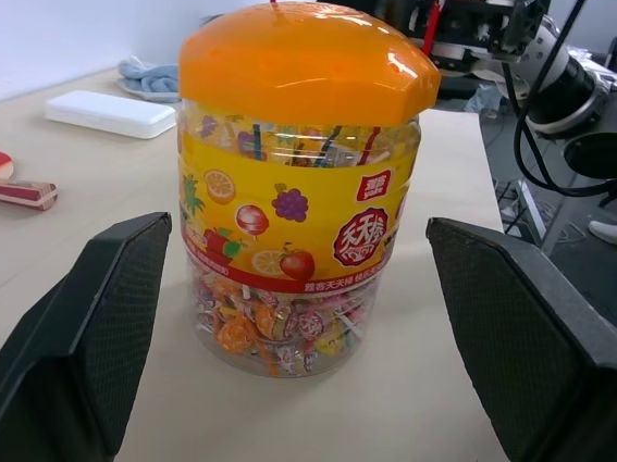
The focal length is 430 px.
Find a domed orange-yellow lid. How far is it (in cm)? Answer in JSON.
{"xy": [286, 62], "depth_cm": 16.7}
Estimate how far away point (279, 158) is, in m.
0.180
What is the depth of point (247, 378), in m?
0.271
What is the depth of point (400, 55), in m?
0.177
